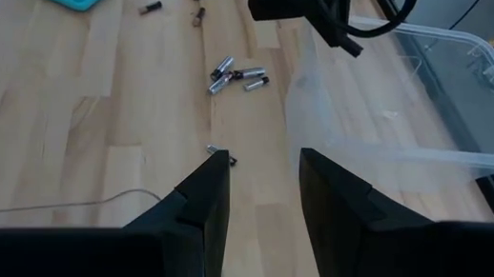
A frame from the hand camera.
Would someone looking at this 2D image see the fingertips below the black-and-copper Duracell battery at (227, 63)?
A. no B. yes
B
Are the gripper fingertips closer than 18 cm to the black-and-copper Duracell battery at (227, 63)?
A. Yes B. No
B
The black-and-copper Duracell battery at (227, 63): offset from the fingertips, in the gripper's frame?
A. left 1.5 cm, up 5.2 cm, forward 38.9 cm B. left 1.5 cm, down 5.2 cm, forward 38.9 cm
B
